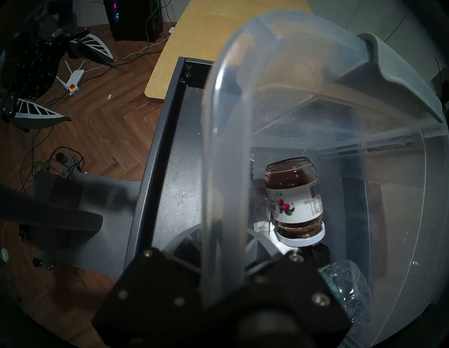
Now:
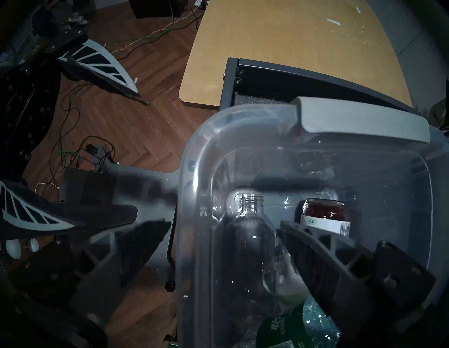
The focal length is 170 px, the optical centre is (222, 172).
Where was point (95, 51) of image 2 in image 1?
[94, 39]
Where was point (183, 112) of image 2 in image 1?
[152, 127]
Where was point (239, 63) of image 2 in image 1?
[186, 60]
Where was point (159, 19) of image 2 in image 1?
[135, 43]
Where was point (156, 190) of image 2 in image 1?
[121, 198]
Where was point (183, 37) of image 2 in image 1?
[156, 61]
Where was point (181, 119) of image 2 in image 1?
[150, 133]
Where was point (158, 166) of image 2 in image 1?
[126, 176]
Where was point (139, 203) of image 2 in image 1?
[105, 211]
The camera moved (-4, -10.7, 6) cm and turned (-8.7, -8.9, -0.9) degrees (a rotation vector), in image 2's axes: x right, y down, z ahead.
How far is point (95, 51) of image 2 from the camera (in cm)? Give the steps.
In image 1: (94, 39)
Lens distortion: too large to triangulate
Depth ≈ 10.5 cm
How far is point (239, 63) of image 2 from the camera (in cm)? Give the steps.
In image 1: (186, 60)
Lens distortion: too large to triangulate
Depth ≈ 20.4 cm
